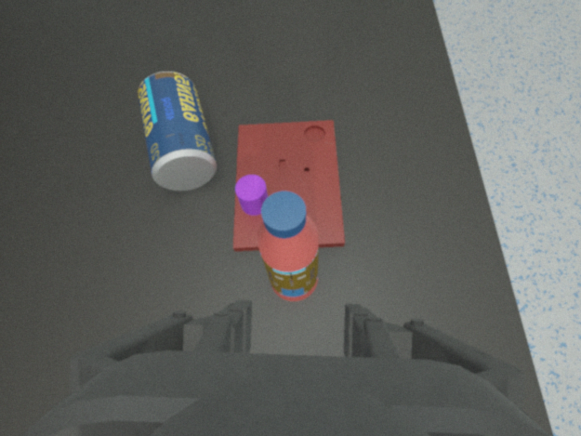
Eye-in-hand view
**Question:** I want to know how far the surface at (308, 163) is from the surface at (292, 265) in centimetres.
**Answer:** 18

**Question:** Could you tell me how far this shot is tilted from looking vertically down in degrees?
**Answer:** 28

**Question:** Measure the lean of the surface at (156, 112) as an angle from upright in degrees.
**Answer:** 72

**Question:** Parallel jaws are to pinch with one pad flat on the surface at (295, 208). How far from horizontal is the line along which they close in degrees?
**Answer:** 90

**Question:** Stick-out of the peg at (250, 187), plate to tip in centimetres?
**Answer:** 3

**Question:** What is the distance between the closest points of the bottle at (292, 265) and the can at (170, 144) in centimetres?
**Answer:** 12

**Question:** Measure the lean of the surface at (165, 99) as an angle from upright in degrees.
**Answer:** 86

